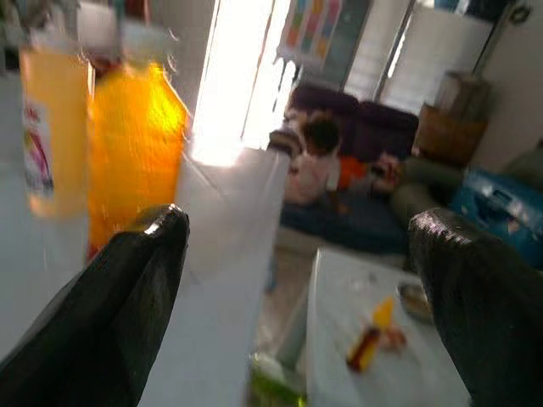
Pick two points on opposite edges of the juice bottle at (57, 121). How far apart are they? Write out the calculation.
True size: about 16.2 cm
Edge pixels: (54, 41), (61, 215)
Size in the image = sqrt((61 - 54)^2 + (215 - 41)^2) = 174 px
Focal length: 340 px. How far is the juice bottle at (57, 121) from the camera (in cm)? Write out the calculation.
Distance = focal length * true size / size in the image = 340 * 16.2 / 174 = 31.7 cm
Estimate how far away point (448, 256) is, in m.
0.078
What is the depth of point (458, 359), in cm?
7.6
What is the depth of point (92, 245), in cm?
27.4
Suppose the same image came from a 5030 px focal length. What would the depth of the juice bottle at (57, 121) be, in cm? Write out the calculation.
Distance = focal length * true size / size in the image = 5030 * 16.2 / 174 = 468.3 cm
